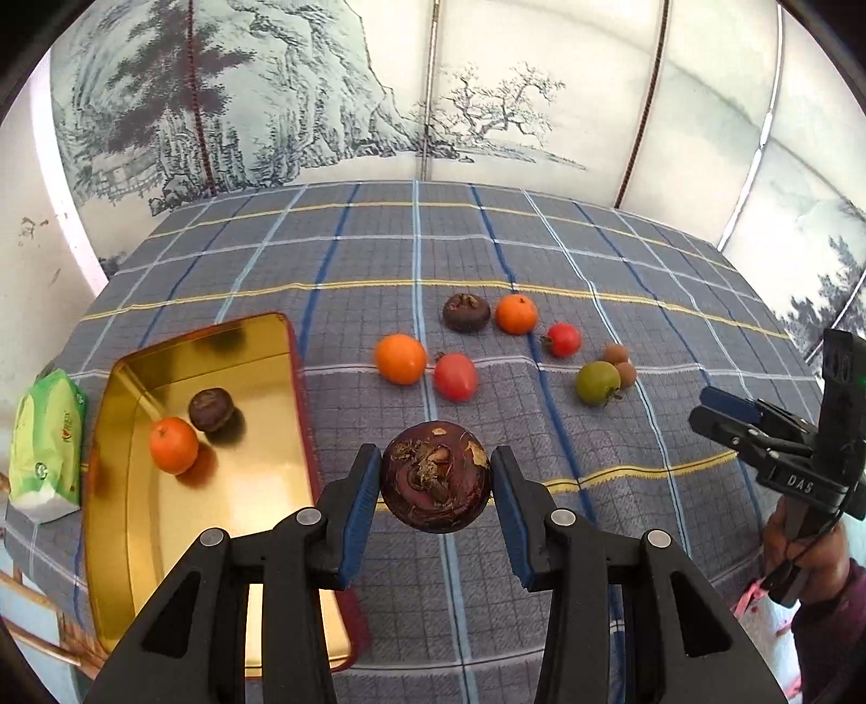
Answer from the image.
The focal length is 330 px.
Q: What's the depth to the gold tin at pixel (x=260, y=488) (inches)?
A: 7.6 inches.
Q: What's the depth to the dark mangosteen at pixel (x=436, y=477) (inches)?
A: 4.0 inches.
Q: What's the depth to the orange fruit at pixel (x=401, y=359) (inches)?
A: 9.3 inches.
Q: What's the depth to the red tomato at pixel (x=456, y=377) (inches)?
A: 9.2 inches.
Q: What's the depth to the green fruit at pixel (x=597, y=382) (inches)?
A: 9.3 inches.
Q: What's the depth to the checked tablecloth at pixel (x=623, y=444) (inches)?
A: 9.0 inches.
